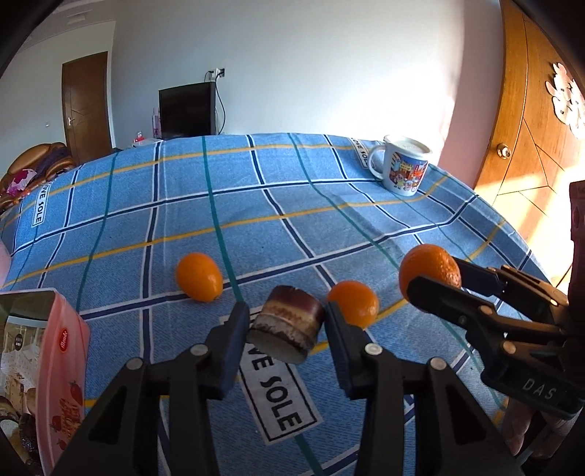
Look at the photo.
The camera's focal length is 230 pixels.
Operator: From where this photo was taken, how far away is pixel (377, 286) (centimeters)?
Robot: approximately 19.2cm
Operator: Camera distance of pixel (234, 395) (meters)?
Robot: approximately 0.112m
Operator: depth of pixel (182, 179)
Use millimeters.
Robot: approximately 283mm
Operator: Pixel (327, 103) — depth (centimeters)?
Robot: approximately 100.7cm
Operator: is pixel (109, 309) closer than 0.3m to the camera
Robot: yes
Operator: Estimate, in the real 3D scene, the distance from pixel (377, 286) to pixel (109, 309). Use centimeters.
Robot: approximately 24.0cm
